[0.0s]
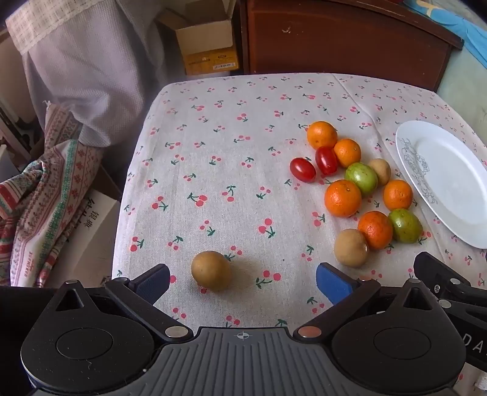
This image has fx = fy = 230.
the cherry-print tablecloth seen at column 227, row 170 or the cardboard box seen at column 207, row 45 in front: the cherry-print tablecloth
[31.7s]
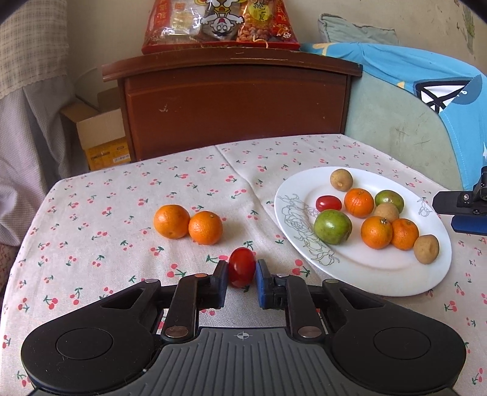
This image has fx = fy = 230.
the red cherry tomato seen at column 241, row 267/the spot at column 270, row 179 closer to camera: the red cherry tomato seen at column 241, row 267
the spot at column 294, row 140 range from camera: 0.394 m
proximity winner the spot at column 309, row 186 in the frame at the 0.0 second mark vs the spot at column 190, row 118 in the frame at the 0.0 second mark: the spot at column 309, row 186 in the frame at the 0.0 second mark
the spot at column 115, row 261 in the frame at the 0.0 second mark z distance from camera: 0.172 m
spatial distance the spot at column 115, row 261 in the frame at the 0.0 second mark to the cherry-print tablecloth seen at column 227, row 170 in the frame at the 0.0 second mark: 0.135 m
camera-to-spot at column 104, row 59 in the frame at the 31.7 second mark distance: 0.513 m
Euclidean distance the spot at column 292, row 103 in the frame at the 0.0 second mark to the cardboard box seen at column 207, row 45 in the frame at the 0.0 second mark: 0.291 m
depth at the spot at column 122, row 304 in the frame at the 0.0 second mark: 0.071 m
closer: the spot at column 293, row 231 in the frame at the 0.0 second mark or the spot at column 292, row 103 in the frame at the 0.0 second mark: the spot at column 293, row 231 in the frame at the 0.0 second mark
